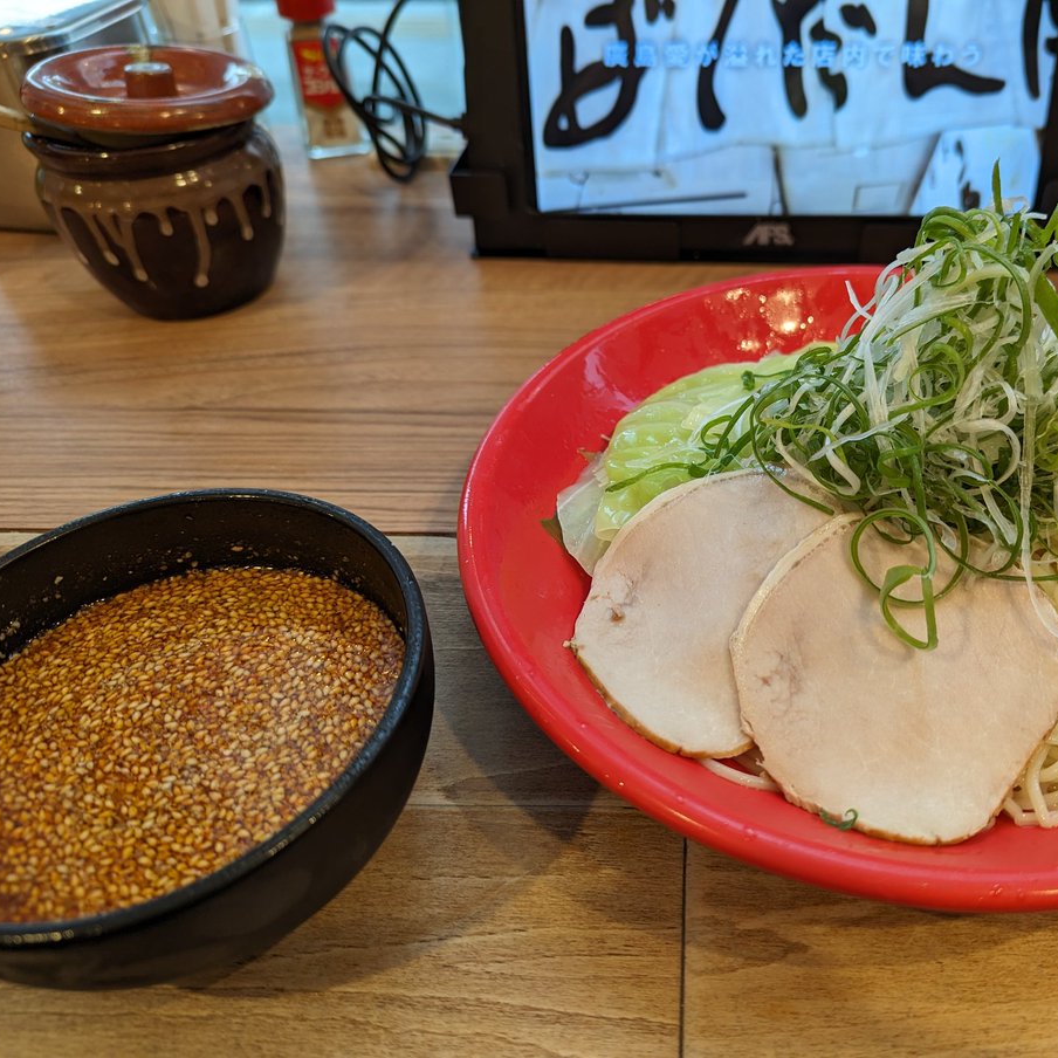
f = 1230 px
| the chashu pork slice located at (895,691) z distance from camera (meters) | 0.332 |
| the brown ceramic jar distance to camera (meters) | 0.483 |
| the jar lid actual length (meters) | 0.097 |
| the chashu pork slice located at (895,691)–the jar lid located at (144,90) distance (meters) | 0.368 |
| the brown ceramic jar width, estimated (meters) | 0.120 |
| the chashu pork slice located at (895,691) grasp width (meters) | 0.087 |
